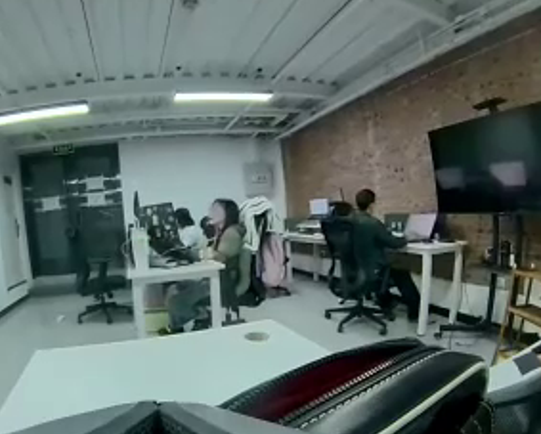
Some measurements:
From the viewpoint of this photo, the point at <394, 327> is 272 centimeters away.
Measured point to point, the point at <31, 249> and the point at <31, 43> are 326 centimeters apart.
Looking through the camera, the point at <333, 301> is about 360 centimeters away.
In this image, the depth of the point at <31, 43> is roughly 189 centimeters.
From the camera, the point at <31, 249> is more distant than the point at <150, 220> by 181 centimeters.
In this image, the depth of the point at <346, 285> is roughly 262 centimeters.
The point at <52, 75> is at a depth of 251 centimeters.
